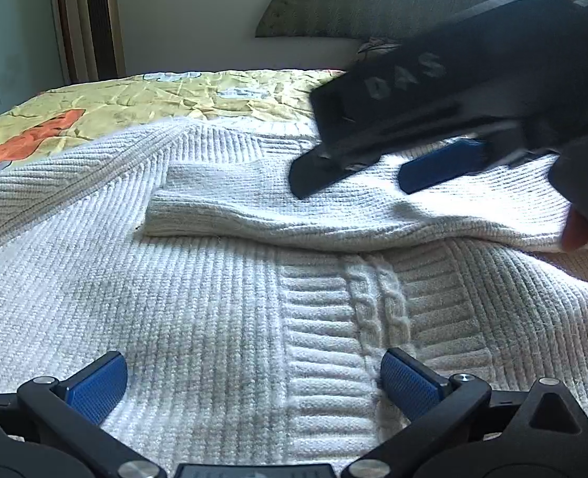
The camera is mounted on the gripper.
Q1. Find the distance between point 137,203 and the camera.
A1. By my estimate, point 137,203 is 24.5 centimeters from the camera.

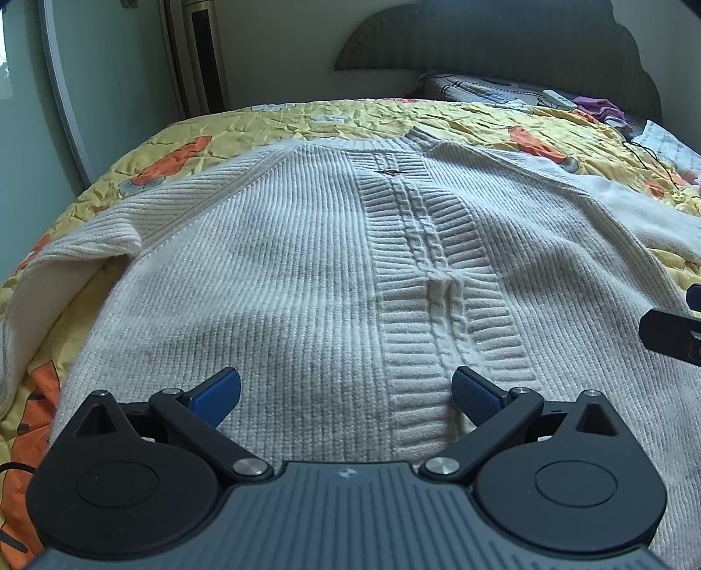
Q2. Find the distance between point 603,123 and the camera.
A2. By my estimate, point 603,123 is 82.8 centimeters from the camera.

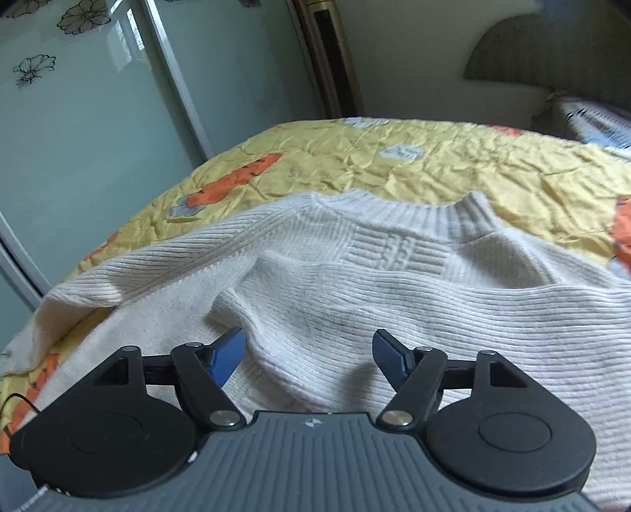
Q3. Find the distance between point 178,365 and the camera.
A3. By my estimate, point 178,365 is 7.9 centimeters from the camera.

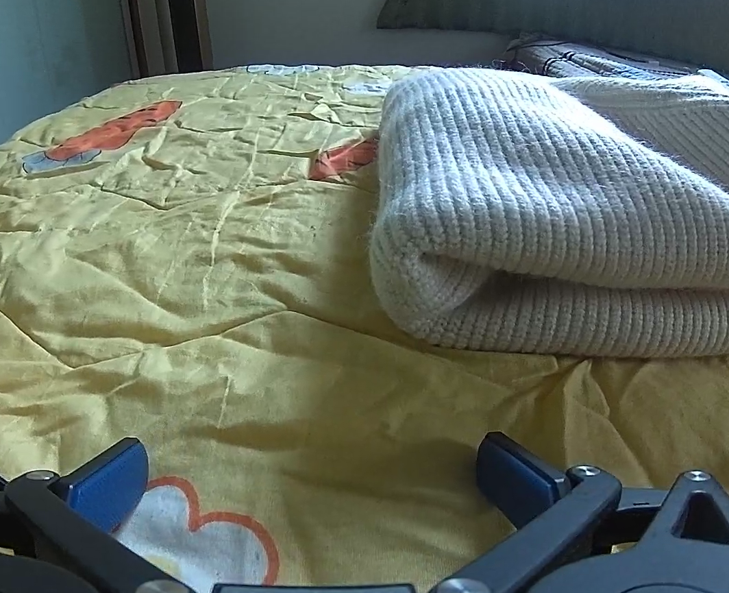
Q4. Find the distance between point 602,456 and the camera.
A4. By my estimate, point 602,456 is 14.8 centimeters from the camera.

